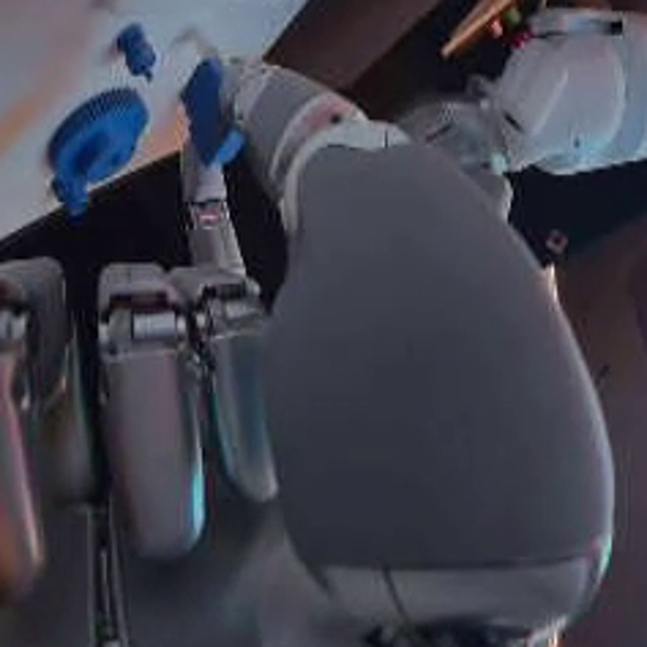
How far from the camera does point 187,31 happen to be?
153 mm

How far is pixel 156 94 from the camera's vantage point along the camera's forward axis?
0.188 metres

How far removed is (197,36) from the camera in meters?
0.165

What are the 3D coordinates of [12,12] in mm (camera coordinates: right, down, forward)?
(-96, -71, 69)

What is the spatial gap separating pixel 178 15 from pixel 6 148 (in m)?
0.097

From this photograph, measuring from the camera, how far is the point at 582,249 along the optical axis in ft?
8.131

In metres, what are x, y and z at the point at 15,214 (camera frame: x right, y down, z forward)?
(-0.186, -0.044, 0.170)

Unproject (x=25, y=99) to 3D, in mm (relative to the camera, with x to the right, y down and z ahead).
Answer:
(-122, -68, 107)

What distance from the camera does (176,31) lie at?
0.147 meters

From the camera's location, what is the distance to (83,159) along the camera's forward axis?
16.4cm

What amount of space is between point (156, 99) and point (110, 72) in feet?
0.195

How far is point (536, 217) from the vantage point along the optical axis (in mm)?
2555

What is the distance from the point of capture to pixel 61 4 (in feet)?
0.271

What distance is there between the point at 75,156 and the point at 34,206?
0.185 ft

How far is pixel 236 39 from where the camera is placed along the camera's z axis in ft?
0.652
